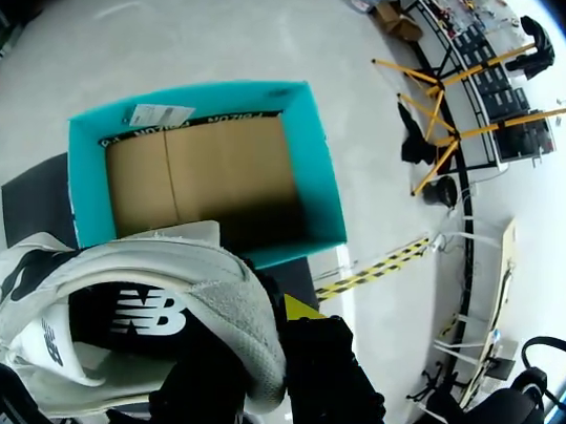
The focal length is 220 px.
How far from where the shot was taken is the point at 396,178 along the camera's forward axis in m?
1.635

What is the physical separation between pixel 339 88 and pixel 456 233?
1.763 m

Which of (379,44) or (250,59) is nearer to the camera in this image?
(250,59)

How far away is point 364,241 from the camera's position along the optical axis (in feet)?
4.922

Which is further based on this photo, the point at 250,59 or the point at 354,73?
the point at 354,73

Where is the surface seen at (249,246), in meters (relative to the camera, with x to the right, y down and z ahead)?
(-0.068, 0.069, 0.442)

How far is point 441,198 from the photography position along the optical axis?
5.072ft

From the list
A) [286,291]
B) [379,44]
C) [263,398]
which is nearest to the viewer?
[263,398]

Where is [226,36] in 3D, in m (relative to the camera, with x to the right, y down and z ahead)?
(-0.380, -1.268, 1.188)

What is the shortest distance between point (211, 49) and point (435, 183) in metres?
2.121

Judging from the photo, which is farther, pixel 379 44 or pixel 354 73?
pixel 379 44

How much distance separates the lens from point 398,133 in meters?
1.678

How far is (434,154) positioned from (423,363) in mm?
2439

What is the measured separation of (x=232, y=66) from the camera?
120.5 cm

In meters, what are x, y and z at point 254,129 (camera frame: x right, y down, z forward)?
(-0.059, -0.177, 0.452)

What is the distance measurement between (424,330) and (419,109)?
7.659 feet

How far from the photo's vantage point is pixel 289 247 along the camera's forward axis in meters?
0.392

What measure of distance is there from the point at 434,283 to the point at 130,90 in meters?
3.034

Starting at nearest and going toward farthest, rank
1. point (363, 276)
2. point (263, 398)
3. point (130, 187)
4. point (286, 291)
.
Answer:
1. point (263, 398)
2. point (130, 187)
3. point (286, 291)
4. point (363, 276)

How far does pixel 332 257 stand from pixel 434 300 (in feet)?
5.026

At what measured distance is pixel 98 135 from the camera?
288 mm

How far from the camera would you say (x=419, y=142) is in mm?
1698

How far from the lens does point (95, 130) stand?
0.266 metres
